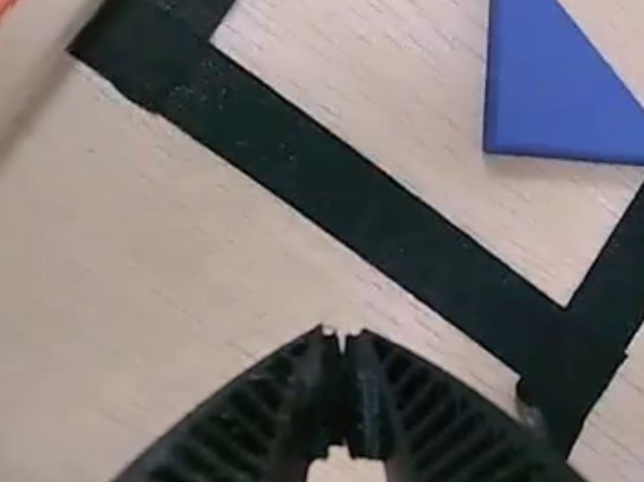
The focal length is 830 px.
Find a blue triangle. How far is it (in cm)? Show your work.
Position in the image: (557, 72)
Opposite edges: (482, 138), (594, 48)
Size in pixels = sqrt((594 - 482)^2 + (138 - 48)^2) = 144 px
True size ≈ 3.3 cm
Distance = focal length * true size / size in pixels = 830 * 3.3 / 144 = 19.0 cm
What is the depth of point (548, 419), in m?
0.191
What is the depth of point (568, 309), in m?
0.194
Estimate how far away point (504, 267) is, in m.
0.191
